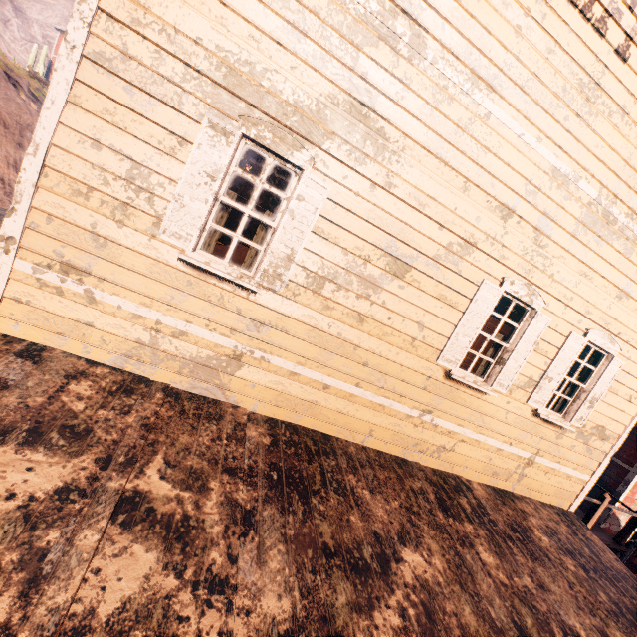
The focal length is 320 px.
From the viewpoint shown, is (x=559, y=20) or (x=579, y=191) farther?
(x=579, y=191)

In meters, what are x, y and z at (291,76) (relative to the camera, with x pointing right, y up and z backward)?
(-0.29, 2.56, -3.37)

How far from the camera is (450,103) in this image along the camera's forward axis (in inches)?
149

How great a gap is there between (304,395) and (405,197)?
2.91m

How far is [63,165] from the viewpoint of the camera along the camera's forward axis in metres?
3.14

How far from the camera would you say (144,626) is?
195cm

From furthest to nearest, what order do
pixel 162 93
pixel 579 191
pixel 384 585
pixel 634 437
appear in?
pixel 634 437, pixel 579 191, pixel 162 93, pixel 384 585

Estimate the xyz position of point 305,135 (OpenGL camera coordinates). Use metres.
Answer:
(-0.15, 2.03, -3.53)

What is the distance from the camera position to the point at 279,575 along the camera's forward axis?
2594mm

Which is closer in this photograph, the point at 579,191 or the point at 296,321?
the point at 296,321

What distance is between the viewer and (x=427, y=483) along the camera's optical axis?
189 inches

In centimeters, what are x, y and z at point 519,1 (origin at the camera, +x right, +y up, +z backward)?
(230, 363, -365)

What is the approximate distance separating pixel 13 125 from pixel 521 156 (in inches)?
758

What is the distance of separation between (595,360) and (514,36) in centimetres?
521

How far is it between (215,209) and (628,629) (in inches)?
289

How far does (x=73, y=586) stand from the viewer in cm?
194

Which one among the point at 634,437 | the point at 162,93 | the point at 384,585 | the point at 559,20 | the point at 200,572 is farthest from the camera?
the point at 634,437

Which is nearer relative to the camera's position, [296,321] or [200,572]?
[200,572]

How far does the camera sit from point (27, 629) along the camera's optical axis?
171 centimetres

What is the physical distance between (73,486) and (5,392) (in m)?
1.16

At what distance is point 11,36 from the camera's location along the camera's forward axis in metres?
43.0

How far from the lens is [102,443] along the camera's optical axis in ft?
9.33

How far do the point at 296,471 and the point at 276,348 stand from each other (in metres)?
1.48
